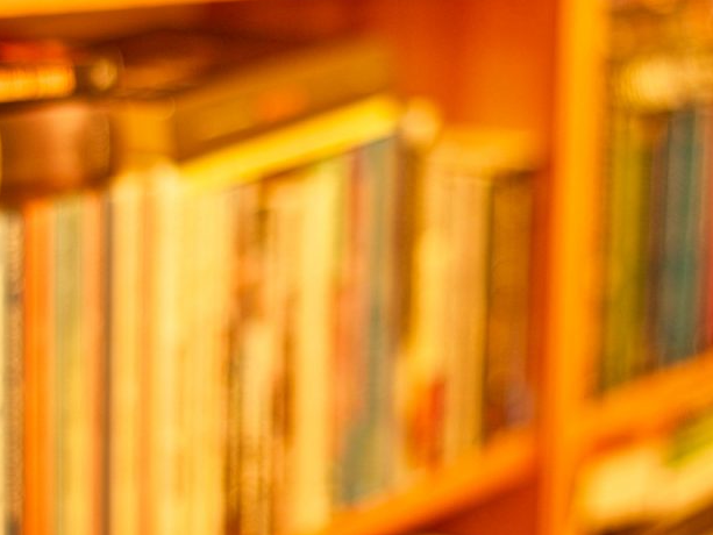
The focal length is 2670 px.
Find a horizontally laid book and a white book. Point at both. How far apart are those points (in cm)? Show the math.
Horizontally laid book: at (234, 88), depth: about 128.9 cm
White book: at (123, 387), depth: about 122.0 cm
Offset across the image: about 14.8 cm
Depth offset = 128.9 - 122.0 = 6.9 cm
Total distance = sqrt(offset across the image^2 + depth offset^2) = sqrt(14.8^2 + 6.9^2) = 16.3 cm
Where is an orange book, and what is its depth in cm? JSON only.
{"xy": [35, 426], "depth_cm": 118.0}
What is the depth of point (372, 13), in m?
1.521
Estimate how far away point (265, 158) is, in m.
1.298
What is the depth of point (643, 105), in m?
1.545
